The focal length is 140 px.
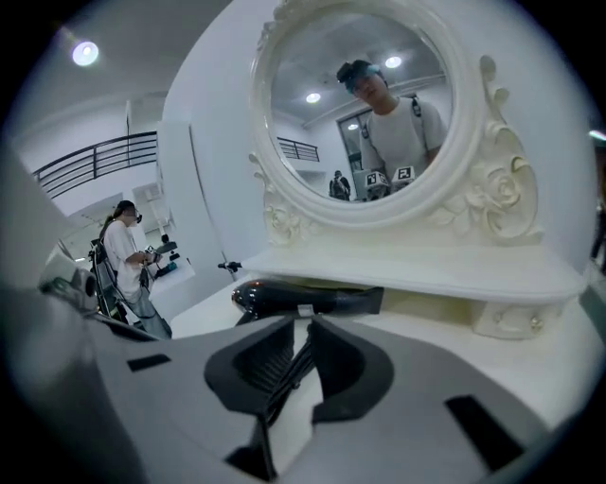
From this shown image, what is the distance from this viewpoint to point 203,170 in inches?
30.80

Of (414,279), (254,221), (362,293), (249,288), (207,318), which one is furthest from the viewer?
(254,221)

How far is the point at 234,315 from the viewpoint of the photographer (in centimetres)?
33.8

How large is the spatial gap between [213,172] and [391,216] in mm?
896

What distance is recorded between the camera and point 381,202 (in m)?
0.240

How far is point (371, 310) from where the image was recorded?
216 millimetres

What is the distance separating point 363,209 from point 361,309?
0.183 m

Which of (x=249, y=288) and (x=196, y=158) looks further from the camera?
(x=196, y=158)

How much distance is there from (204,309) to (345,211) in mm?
510

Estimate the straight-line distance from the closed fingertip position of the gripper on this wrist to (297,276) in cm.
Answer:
18.8

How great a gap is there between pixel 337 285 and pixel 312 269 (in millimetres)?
55

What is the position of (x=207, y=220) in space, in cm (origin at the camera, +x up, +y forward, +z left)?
(16.1, 91.2, 68.8)

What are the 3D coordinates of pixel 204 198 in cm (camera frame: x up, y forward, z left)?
(31.6, 88.0, 71.1)

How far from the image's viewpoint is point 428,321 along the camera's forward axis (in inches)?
6.65

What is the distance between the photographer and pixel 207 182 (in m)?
0.790

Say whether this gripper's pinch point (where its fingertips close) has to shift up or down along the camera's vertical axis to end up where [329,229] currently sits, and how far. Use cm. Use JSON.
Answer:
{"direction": "up", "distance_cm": 8.6}

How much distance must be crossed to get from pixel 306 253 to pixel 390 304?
23.7 cm

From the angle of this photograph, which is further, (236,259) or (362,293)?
(236,259)

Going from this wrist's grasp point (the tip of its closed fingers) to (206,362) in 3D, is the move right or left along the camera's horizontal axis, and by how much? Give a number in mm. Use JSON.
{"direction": "left", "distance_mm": 31}

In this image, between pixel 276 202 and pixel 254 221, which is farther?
pixel 254 221

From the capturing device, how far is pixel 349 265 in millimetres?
254

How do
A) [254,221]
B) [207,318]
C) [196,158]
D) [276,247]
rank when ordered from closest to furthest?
1. [207,318]
2. [276,247]
3. [254,221]
4. [196,158]

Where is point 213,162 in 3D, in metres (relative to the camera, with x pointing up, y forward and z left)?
(0.454, 0.661, 0.503)

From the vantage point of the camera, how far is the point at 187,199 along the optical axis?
0.806 m

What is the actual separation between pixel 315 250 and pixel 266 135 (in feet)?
1.214

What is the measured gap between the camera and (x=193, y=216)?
2.784 ft

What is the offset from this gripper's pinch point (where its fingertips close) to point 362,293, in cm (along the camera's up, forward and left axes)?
(-2.7, 10.4, -10.0)
